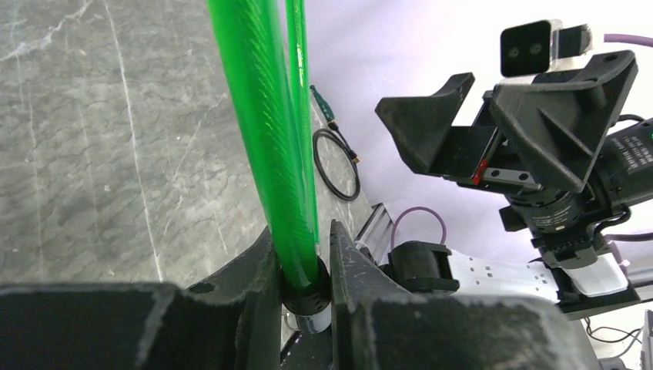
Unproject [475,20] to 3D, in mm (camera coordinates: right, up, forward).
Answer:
(270, 300, 594)

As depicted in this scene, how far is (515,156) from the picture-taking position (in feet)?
0.811

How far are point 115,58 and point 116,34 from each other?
3.3cm

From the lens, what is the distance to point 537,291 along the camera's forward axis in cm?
46.5

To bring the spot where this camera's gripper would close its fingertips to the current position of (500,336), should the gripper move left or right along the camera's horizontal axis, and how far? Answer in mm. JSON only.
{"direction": "right", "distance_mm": 23}

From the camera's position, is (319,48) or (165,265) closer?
(165,265)

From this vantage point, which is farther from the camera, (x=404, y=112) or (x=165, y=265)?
(x=165, y=265)

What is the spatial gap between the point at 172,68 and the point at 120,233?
21.1 centimetres

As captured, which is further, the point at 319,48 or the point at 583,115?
the point at 319,48

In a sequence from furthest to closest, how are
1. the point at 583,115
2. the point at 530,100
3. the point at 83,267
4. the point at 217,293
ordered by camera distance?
the point at 83,267 > the point at 583,115 > the point at 530,100 > the point at 217,293

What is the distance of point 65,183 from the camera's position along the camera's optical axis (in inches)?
9.61

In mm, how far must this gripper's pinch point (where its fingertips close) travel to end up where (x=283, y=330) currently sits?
56

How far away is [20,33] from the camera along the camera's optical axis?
259mm

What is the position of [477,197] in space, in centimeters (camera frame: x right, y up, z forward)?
(31.2, -2.2, 68.4)

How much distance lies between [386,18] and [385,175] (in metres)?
0.315

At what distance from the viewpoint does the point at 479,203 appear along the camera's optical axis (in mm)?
685

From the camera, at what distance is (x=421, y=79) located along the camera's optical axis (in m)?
0.654

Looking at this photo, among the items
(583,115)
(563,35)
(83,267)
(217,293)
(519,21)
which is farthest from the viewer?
(519,21)

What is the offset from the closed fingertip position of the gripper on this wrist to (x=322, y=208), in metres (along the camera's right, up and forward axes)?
(0.001, -0.017, 0.393)

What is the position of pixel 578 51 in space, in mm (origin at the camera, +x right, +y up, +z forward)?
(196, 105, 255)

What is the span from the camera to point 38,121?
245 millimetres

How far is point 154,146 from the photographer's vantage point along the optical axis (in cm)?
32.2

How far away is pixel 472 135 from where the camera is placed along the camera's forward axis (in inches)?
10.42

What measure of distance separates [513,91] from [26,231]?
0.304m

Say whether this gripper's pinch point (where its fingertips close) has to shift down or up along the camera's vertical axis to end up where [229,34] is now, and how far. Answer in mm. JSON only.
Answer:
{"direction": "up", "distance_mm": 43}

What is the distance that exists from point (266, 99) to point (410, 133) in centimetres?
20.5

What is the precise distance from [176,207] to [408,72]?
52.2 cm
